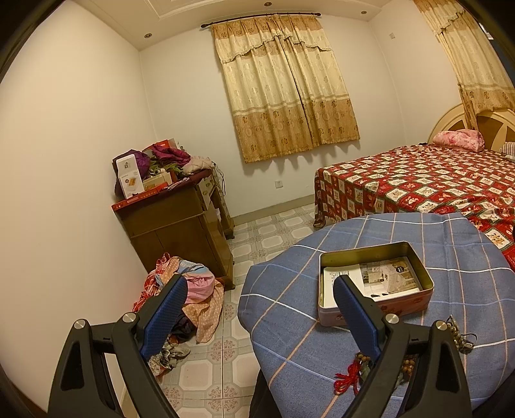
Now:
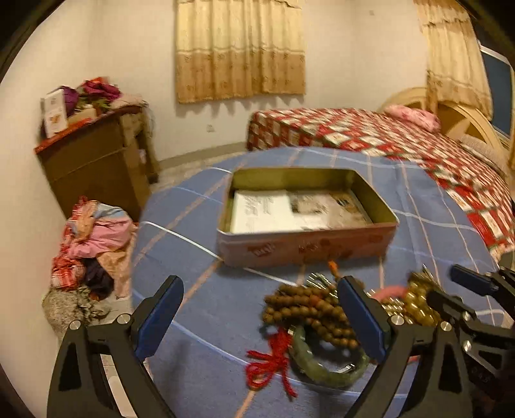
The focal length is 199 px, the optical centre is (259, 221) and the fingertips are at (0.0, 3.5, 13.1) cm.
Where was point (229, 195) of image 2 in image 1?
[321, 276]
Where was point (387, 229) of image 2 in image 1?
[426, 292]
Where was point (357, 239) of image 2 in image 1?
[405, 302]
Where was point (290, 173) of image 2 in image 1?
[361, 251]
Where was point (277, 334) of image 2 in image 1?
[352, 364]
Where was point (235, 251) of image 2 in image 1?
[328, 317]
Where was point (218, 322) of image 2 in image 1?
[317, 360]
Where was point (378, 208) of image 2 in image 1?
[423, 274]
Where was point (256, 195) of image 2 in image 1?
[338, 270]
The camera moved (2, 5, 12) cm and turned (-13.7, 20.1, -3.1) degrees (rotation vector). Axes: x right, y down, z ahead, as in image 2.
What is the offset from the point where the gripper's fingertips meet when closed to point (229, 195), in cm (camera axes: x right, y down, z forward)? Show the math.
Same point in image 1: (321, 276)
Lens distortion: too large to triangulate
Depth by eye ≈ 26.2 cm
Right of the camera = (x - centre x) * depth / focal length = (229 - 259) * 26.2 / 199 = -3.9 cm
Down from the camera = (y - centre y) * depth / focal length = (195 - 221) * 26.2 / 199 = -3.4 cm
From the fingertips = (right, down, depth) - fingertips = (-3.9, -3.4, 26.2) - (0.0, 3.5, 13.1) = (-3.9, -6.9, 13.1) cm
Between the fingers? no
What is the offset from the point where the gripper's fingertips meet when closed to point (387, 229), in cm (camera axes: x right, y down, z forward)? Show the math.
Same point in image 1: (426, 292)
Lens distortion: too large to triangulate
Depth by eye ≈ 18.1 cm
Right of the camera ≈ 13.6 cm
Down from the camera ≈ 0.8 cm
From the fingertips = (right, down, depth) - fingertips = (13.6, 0.8, 18.1) - (0.0, 3.5, 13.1) = (13.6, -2.7, 5.0) cm
Between the fingers? no
